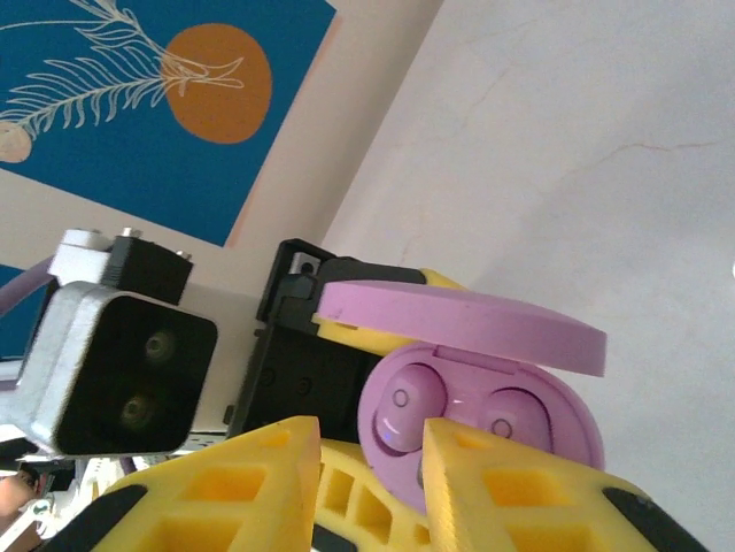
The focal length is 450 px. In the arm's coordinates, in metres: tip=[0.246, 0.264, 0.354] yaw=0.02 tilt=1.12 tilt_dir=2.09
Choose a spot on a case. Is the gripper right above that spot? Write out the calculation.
Case: pixel (459, 403)
Going straight down, the gripper lands at: (407, 441)
Offset right in the image ≈ 0.012 m
Offset up in the image ≈ 0.008 m
Image right, in the arm's axes = (cos(yaw), sin(yaw)) = (cos(0.02), sin(0.02)) = (1.000, 0.020)
Image up, in the arm's axes = (-sin(yaw), cos(yaw)) = (-0.020, 1.000)
Move = offset right × image right + offset up × image up = 0.012 × (1.000, 0.020) + 0.008 × (-0.020, 1.000) = (0.012, 0.008) m
New position = tip + move = (0.246, 0.264) + (0.012, 0.008) = (0.258, 0.272) m
Distance to move = √(0.012² + 0.008²) = 0.014 m
Lined up (within 0.02 m)? 0.014 < 0.02, so yes
